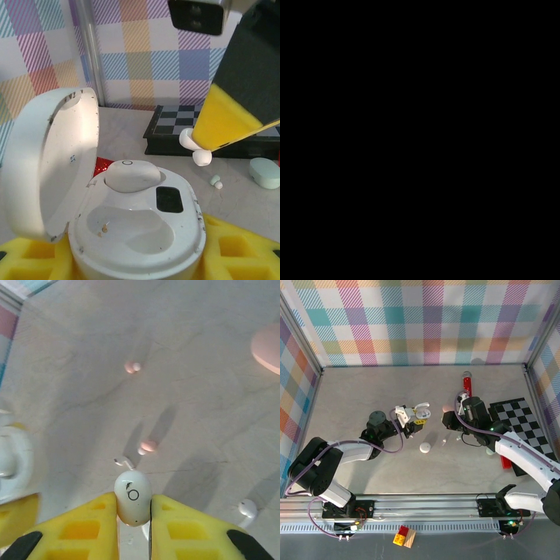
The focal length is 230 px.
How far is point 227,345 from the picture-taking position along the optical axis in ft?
0.943

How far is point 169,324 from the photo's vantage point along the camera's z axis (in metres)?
0.346

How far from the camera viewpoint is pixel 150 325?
36.8cm

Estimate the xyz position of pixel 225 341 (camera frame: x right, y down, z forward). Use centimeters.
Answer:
(10.6, -9.8, 29.0)

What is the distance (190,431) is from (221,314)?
16.0 centimetres

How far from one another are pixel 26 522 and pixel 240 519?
20.2 cm

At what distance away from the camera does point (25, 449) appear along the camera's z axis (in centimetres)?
11.3

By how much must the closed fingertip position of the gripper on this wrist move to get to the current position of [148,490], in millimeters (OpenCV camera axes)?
(6, -9, -7)

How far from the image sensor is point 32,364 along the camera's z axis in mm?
562

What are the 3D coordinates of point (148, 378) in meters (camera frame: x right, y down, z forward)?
(0.013, -0.062, 0.343)

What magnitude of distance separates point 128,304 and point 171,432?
25.8 centimetres

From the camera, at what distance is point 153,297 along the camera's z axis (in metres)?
0.379

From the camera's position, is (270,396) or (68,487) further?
(68,487)

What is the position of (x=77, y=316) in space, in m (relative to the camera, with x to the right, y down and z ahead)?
(-0.138, -0.226, 0.497)

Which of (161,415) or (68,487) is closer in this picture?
(161,415)

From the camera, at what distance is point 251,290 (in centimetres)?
28.7

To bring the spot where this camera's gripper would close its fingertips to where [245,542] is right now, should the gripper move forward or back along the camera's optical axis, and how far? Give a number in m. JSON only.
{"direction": "back", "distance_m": 0.034}

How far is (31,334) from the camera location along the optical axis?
0.608 m

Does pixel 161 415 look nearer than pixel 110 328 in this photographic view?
Yes

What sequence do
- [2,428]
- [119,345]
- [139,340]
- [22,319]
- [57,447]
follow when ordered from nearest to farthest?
[2,428] < [139,340] < [119,345] < [57,447] < [22,319]

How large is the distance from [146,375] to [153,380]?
0.016 metres

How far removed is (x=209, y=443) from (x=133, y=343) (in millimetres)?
210

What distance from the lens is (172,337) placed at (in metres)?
0.338

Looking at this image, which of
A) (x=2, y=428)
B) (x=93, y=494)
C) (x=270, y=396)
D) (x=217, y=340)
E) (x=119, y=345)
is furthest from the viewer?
(x=119, y=345)

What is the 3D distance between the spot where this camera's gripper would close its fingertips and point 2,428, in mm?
82

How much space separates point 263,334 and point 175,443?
15.3 cm

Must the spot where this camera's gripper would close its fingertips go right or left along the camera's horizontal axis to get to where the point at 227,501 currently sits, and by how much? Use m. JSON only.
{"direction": "right", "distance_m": 0.095}
